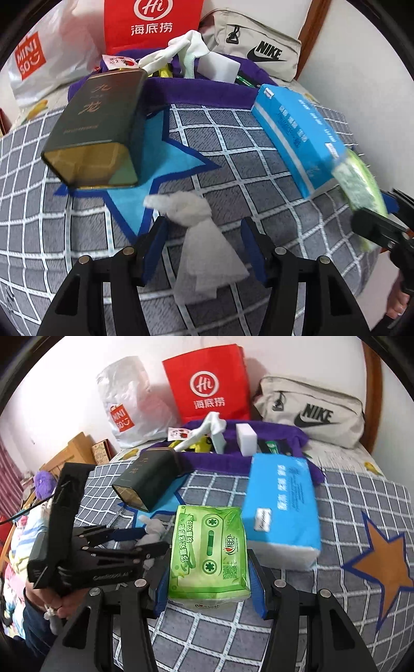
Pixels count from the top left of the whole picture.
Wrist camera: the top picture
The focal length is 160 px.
I need to know which of the purple fabric bin at pixel column 196, row 90 and the crumpled white tissue at pixel column 196, row 227 is farther from the camera.
Answer:
the purple fabric bin
How far back from the lens is the dark tin box at pixel column 96, row 126?
Answer:
8.5 cm
I'm trying to figure out if the grey checked bed cover at pixel column 233, row 145 or the spot at column 264, row 291 is closer to the camera. Which?
Answer:
the spot at column 264, row 291
Give me the depth of the spot at column 76, row 147.
Answer:
7.7 cm
Which is farther out, the spot at column 218, row 247 or the spot at column 219, row 113?
Answer:
the spot at column 219, row 113
Does the camera see the spot at column 80, row 217 from a shorter distance than the spot at column 226, row 148?
Answer:
yes
